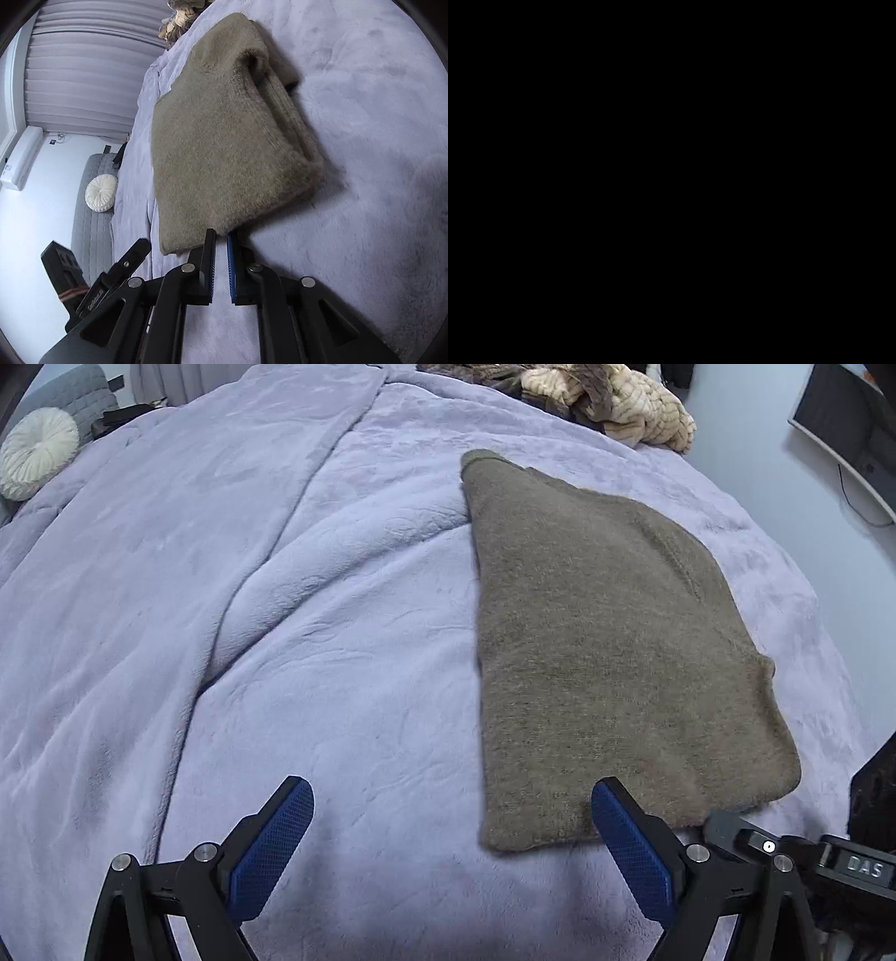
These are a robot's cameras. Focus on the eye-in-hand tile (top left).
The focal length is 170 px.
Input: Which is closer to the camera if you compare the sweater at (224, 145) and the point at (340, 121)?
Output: The point at (340, 121).
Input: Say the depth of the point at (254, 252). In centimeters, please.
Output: Approx. 9.6 centimeters.
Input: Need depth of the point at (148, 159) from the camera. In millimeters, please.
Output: Approx. 452 millimeters.
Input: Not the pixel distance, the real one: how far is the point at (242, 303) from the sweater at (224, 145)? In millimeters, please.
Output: Approx. 87 millimeters.
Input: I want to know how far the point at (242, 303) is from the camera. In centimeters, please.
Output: Approx. 6.5 centimeters.
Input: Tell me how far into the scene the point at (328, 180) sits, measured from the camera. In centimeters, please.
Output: Approx. 6.7 centimeters.
